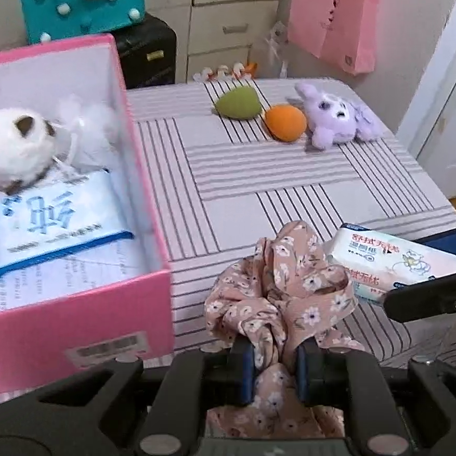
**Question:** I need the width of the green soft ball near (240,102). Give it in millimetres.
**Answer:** Something like 50mm.

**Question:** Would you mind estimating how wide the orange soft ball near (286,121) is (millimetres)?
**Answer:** Best guess: 42mm.

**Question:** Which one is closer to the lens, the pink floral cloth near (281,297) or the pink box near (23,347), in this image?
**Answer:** The pink floral cloth sits closer.

